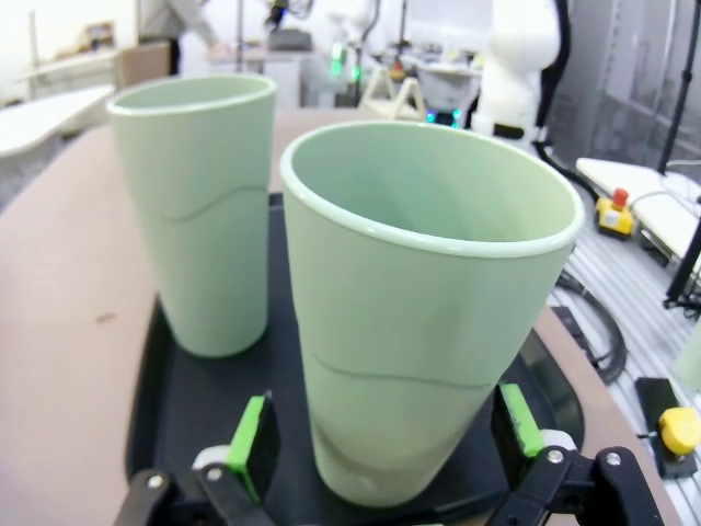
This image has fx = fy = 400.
Operator: Calculate the distance from pixel (579, 241) to pixel (429, 248). [mm] Leave out the unit.
Robot: 765
Operator: Is pixel (579, 241) less than 1500 mm away from where the picture was taken?
Robot: Yes.
Operator: Next, the distance between pixel (406, 214) and pixel (126, 475). [mm] Leave out the unit.
Robot: 180
Operator: Which lies at the greater depth: pixel (406, 214) or pixel (126, 475)?
Robot: pixel (126, 475)
Operator: How far are pixel (62, 276) and pixel (15, 230) from each other, in mm? Leave out the unit.
Robot: 152
Operator: Need the farther of pixel (429, 248) and pixel (62, 276) from the camera.
Robot: pixel (62, 276)
Operator: How far into the scene is pixel (15, 230), counting from the camera, in mm? Leave out the unit.
Robot: 341
Operator: Is the gap between the camera and pixel (232, 196) smaller than 400 mm?
Robot: Yes.
